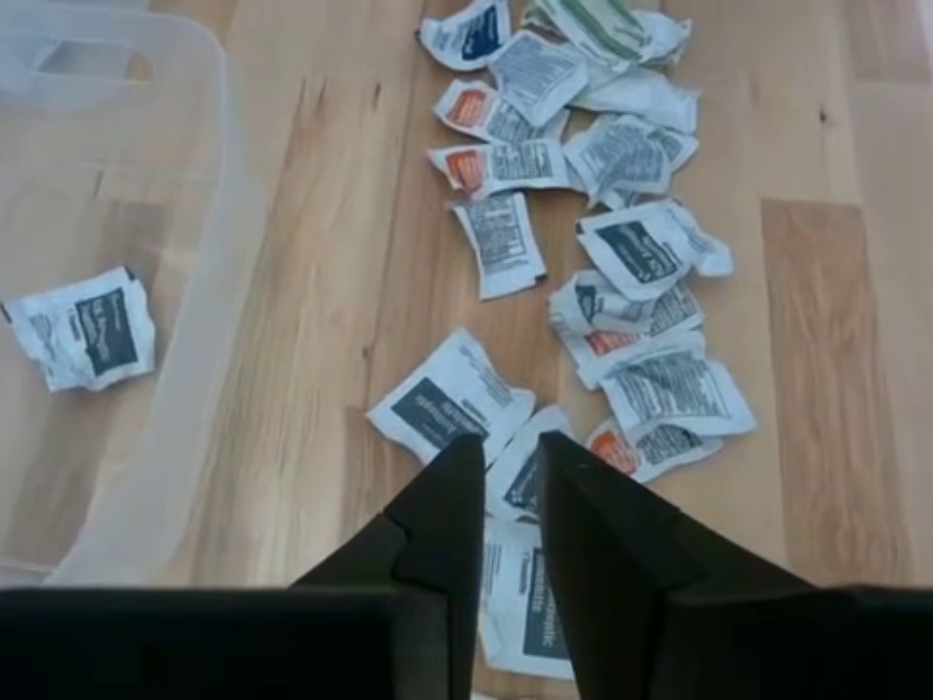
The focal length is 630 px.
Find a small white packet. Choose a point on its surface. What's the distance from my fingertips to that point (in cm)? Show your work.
Where the fingertips would meet: pixel (513, 466), depth ≈ 11.0 cm
Small white packet: pixel (86, 333), depth ≈ 25.4 cm
Forward = object depth - fingertip depth = 25.4 - 11.0 = 14.4 cm
Right of the fingertips ≈ -16.0 cm
Down from the fingertips ≈ -2.8 cm
Straight-line distance = sqrt(forward^2 + right^2 + down^2) = sqrt(14.4^2 + (-16.0)^2 + (-2.8)^2) = 21.7 cm
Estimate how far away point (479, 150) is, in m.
0.285
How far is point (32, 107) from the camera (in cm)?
30.2
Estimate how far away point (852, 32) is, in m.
0.316
